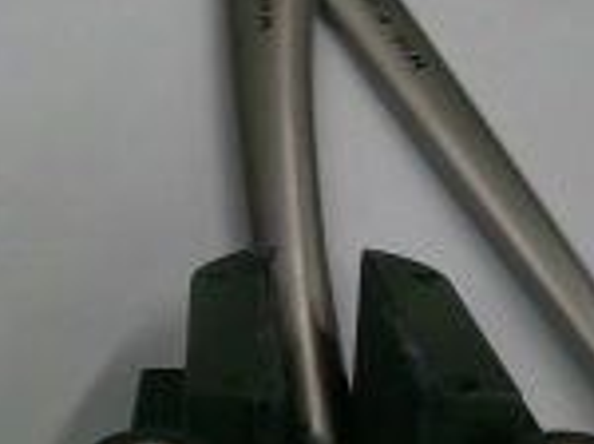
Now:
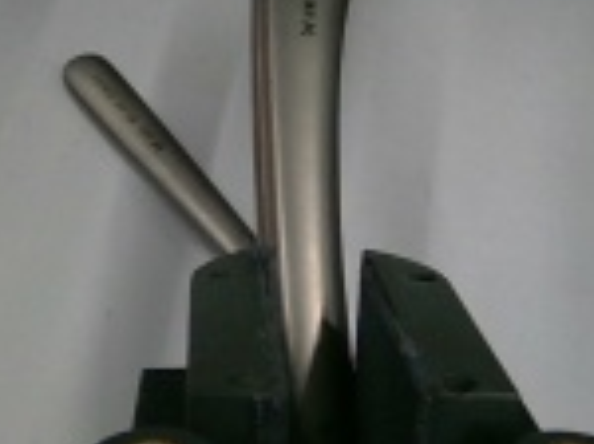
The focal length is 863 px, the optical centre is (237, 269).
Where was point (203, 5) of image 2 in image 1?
out of view
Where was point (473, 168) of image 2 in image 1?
out of view
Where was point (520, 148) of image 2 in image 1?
out of view
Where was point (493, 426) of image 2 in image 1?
on the gripper
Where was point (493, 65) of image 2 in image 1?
out of view
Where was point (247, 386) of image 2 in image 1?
on the gripper
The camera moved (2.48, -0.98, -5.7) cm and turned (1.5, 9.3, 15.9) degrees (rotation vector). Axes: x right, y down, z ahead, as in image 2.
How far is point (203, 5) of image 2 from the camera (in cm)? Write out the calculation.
Match in image 1: out of view, so can't triangulate
Depth by eye ~ 23.2 cm
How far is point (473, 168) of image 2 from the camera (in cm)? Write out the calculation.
Match in image 1: out of view, so can't triangulate
Depth by eye ~ 21.0 cm
